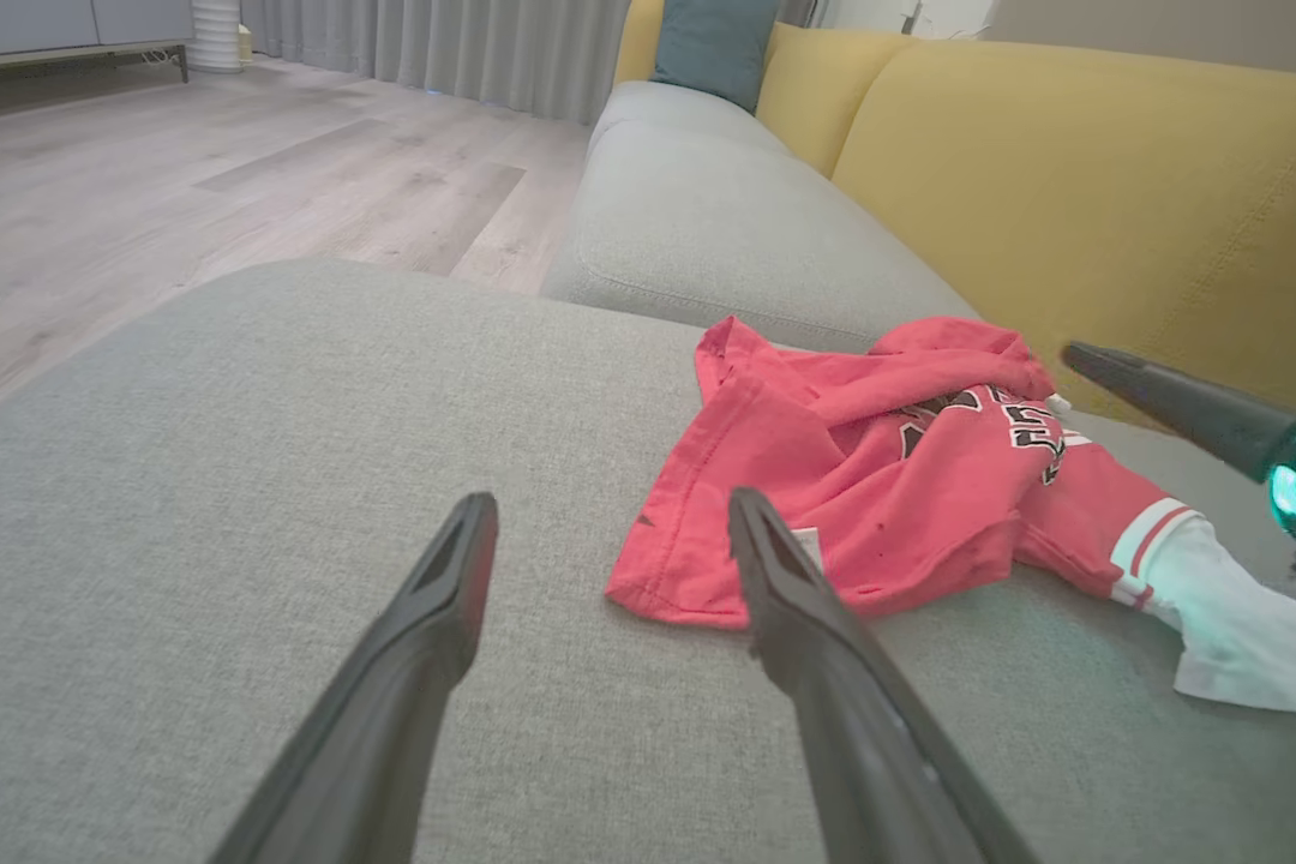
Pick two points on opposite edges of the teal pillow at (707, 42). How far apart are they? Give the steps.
Real size ≈ 43.2 cm
Endpoints: (660, 32), (764, 56)
Apparent size = sqrt((764 - 660)^2 + (56 - 32)^2) = 107 px
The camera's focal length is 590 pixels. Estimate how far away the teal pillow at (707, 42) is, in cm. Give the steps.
Distance from the camera = focal length * real size / apparent size = 590 * 43.2 / 107 = 238.2 cm
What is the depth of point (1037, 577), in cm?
27.2
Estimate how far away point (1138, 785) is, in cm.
20.2
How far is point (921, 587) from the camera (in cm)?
23.6
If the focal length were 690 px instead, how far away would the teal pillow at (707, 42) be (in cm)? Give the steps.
Distance from the camera = focal length * real size / apparent size = 690 * 43.2 / 107 = 278.6 cm
